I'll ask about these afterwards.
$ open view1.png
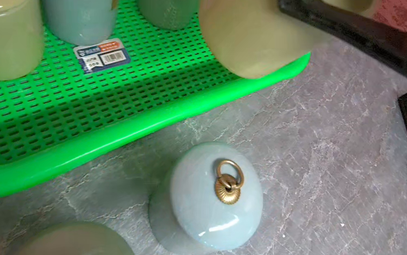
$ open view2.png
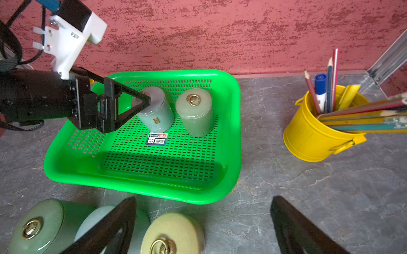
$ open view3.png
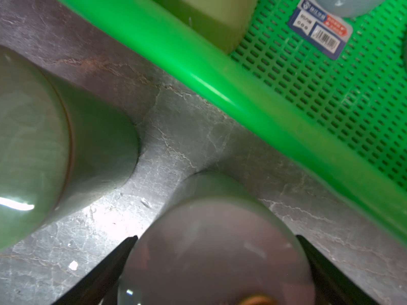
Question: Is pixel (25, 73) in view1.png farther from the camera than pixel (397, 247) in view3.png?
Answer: yes

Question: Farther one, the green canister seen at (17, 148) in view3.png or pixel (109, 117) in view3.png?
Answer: pixel (109, 117) in view3.png

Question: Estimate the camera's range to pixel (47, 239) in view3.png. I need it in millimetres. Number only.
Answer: 153

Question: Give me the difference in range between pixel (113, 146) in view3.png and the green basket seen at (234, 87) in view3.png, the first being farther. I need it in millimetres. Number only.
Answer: 54

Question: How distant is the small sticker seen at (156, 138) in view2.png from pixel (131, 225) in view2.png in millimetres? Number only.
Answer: 294

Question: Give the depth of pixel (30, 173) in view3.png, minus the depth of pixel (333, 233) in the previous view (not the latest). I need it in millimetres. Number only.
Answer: -174

